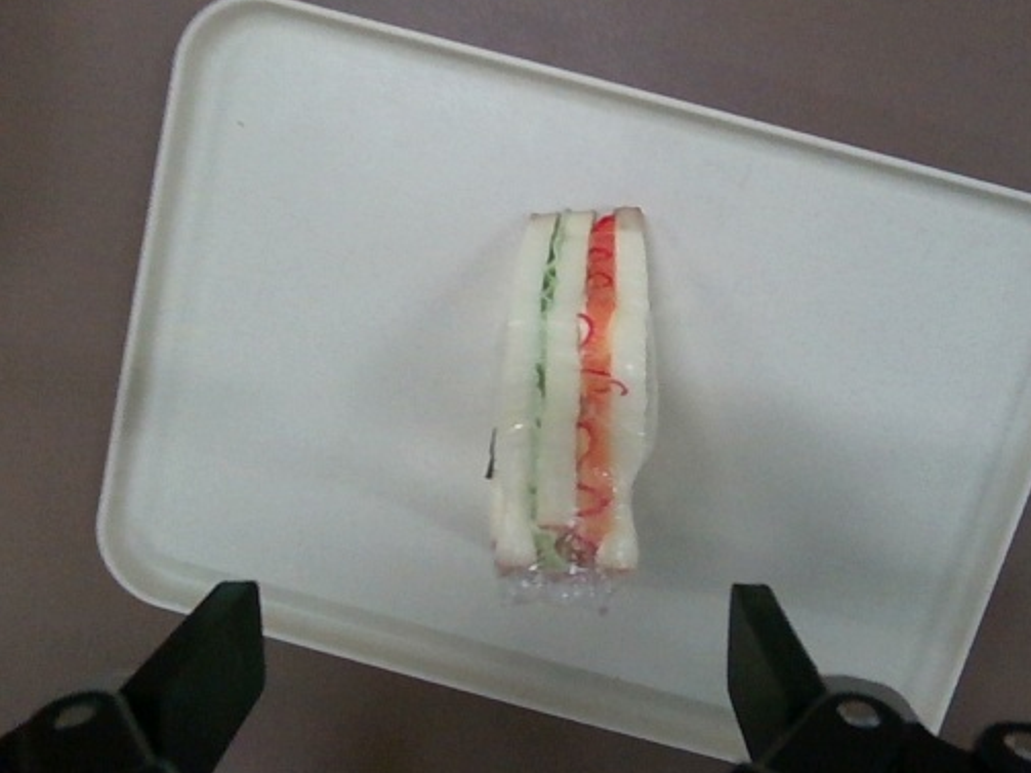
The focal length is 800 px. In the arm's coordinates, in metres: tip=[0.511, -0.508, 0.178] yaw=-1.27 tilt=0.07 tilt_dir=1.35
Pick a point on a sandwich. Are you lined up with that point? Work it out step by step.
Sandwich: pixel (570, 421)
Where the gripper would land: (540, 457)
Gap right in the image ~ 0.010 m
Gap up in the image ~ 0.013 m
Image right, in the arm's axes = (cos(yaw), sin(yaw)) = (cos(-1.27), sin(-1.27)) = (0.296, -0.955)
Image up, in the arm's axes = (-sin(yaw), cos(yaw)) = (0.955, 0.296)
Move = gap right * image right + gap up * image up = 0.010 * (0.296, -0.955) + 0.013 * (0.955, 0.296) = (0.015, -0.006) m
Goal = tip + move = (0.511, -0.508) + (0.015, -0.006) = (0.526, -0.514) m
Distance to move = sqrt(0.015**2 + (-0.006)**2) = 0.016 m
Lined up (within 0.02 m)? 0.016 < 0.02, so yes
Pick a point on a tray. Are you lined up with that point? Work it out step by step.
Tray: pixel (310, 269)
Where the gripper would land: (540, 457)
Gap right in the image ~ -0.101 m
Gap up in the image ~ 0.061 m
Image right, in the arm's axes = (cos(yaw), sin(yaw)) = (cos(-1.27), sin(-1.27)) = (0.296, -0.955)
Image up, in the arm's axes = (-sin(yaw), cos(yaw)) = (0.955, 0.296)
Move = gap right * image right + gap up * image up = -0.101 * (0.296, -0.955) + 0.061 * (0.955, 0.296) = (0.028, 0.115) m
Goal = tip + move = (0.511, -0.508) + (0.028, 0.115) = (0.539, -0.393) m
Distance to move = sqrt(0.028**2 + 0.115**2) = 0.118 m
Lined up (within 0.02 m)? 0.118 >= 0.02, so no
